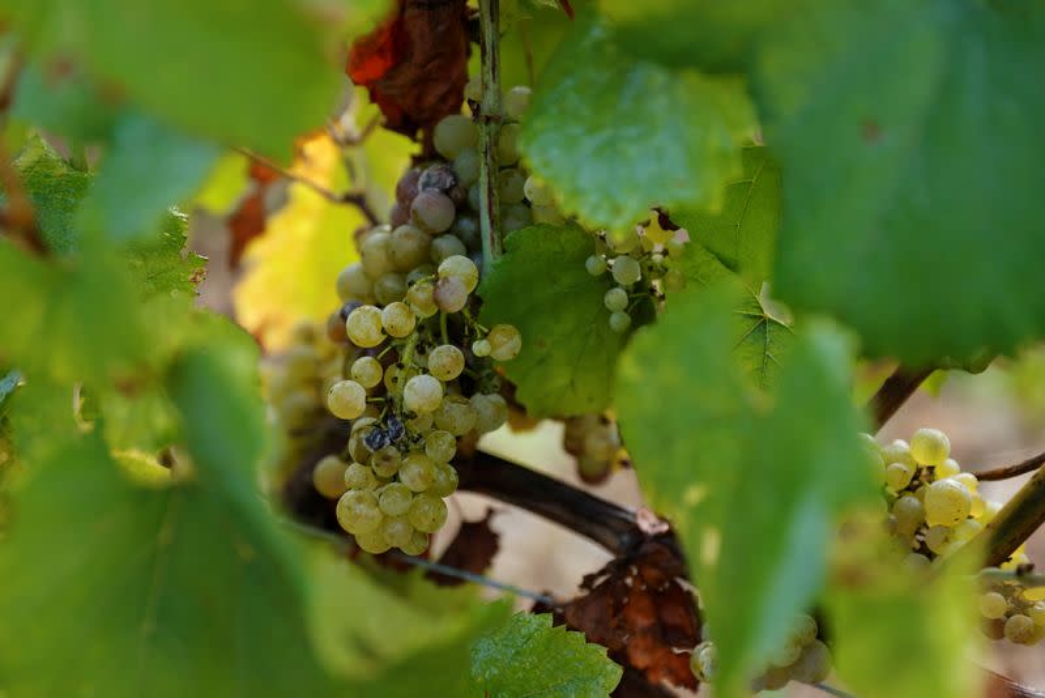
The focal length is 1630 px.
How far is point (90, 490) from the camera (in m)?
0.38
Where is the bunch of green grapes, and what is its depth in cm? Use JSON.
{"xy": [419, 343], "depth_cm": 49.0}
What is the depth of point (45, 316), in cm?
37.1
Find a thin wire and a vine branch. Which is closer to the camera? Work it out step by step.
Thin wire: pixel (423, 564), depth ≈ 54.0 cm
Vine branch: pixel (319, 188), depth ≈ 64.9 cm
Compare the depths: 54.0 < 64.9
Closer to the camera: thin wire
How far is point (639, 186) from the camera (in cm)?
41.1
